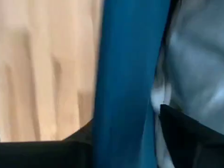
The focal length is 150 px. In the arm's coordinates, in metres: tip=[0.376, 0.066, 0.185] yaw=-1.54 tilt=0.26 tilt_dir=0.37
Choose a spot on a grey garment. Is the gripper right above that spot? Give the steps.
Grey garment: pixel (222, 60)
Where the gripper would land: (141, 82)
Gap right in the picture: about 0.065 m
Gap up in the picture: about 0.036 m
Picture right, in the arm's axes = (cos(yaw), sin(yaw)) = (cos(-1.54), sin(-1.54)) = (0.031, -1.000)
Picture up, in the arm's axes = (-sin(yaw), cos(yaw)) = (1.000, 0.031)
Move = gap right * picture right + gap up * picture up = 0.065 * (0.031, -1.000) + 0.036 * (1.000, 0.031) = (0.038, -0.064) m
New position = tip + move = (0.376, 0.066) + (0.038, -0.064) = (0.414, 0.002) m
Distance to move = sqrt(0.038^2 + (-0.064)^2) = 0.074 m
Lined up (within 0.02 m)? 0.074 >= 0.02, so no
